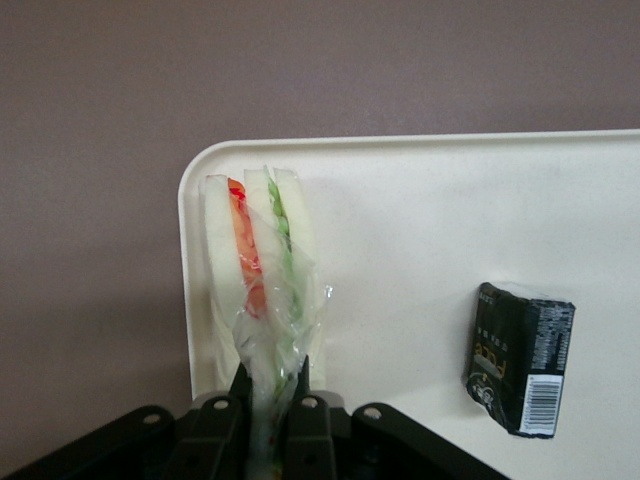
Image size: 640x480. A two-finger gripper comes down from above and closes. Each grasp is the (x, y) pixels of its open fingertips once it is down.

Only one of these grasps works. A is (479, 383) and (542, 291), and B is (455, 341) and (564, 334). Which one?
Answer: B

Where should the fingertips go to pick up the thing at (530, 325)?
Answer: [[474, 415], [550, 285]]

